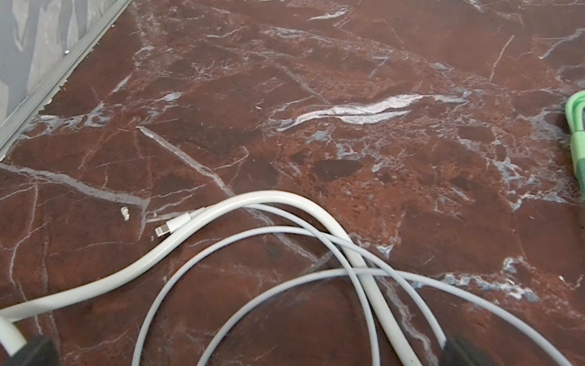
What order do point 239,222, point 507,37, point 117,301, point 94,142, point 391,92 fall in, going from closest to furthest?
point 117,301 → point 239,222 → point 94,142 → point 391,92 → point 507,37

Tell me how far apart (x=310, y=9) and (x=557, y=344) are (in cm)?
26.7

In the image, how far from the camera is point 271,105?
261 mm

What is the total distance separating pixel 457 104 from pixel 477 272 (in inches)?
4.35

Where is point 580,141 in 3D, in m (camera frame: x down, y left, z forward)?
(-0.023, -0.155, 0.230)

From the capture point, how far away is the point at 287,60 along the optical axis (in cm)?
29.0

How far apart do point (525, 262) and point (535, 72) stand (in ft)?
0.477

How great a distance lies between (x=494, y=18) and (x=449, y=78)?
8.6 centimetres

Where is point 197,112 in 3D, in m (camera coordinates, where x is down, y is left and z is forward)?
(-0.045, 0.065, 0.256)

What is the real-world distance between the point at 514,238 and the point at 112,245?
20.4 cm

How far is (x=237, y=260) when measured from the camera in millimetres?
198

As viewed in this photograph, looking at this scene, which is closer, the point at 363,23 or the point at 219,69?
the point at 219,69

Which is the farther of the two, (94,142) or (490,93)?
(490,93)

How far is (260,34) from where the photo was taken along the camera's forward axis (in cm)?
30.8

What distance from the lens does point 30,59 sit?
33.1 cm

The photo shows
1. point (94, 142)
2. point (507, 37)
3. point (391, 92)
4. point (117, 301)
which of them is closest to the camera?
point (117, 301)

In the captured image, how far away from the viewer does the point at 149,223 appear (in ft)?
0.682

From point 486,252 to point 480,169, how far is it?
0.050 metres

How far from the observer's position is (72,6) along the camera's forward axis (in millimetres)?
367

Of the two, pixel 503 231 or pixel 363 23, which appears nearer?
pixel 503 231

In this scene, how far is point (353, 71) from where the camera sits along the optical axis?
28.2cm

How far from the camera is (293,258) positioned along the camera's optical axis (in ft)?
0.655

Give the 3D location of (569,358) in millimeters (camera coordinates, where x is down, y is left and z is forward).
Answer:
(65, -110, 179)
